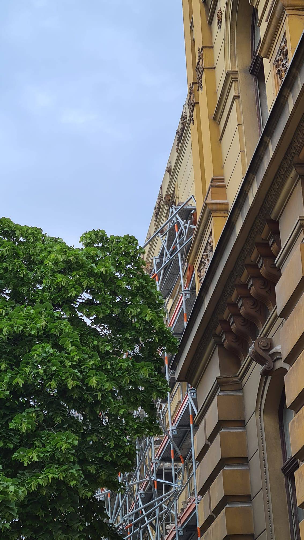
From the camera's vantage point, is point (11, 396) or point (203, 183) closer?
point (11, 396)

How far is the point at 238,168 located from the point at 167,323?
13475 mm

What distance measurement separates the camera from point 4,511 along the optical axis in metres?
10.5

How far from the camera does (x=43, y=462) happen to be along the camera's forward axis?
37.7 ft

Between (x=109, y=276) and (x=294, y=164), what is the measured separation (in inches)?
275

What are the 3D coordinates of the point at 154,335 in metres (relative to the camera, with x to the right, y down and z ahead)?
(0.04, 1.24, 13.95)

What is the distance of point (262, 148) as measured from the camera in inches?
309

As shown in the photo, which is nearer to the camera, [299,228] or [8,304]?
[299,228]

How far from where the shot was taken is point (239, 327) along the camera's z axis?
1016 cm

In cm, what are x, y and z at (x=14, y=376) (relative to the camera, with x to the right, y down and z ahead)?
(-222, 172, 1197)

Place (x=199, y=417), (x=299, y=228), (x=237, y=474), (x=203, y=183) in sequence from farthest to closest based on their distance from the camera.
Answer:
1. (x=203, y=183)
2. (x=199, y=417)
3. (x=237, y=474)
4. (x=299, y=228)

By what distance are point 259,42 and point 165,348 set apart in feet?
19.5

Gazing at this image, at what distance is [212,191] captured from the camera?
13.0m

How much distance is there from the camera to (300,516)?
28.4 ft

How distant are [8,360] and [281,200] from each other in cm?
620

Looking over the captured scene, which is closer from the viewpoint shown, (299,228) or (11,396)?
(299,228)

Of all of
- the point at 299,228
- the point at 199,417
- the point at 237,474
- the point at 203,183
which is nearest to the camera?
the point at 299,228

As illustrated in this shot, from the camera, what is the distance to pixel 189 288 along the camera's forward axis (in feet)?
64.0

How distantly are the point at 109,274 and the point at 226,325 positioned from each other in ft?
12.9

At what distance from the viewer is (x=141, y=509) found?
22.6 m

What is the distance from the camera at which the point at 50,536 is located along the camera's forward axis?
37.5 feet

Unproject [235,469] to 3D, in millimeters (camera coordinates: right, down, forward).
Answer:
(1139, 2717, 10031)

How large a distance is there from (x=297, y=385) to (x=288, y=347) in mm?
453
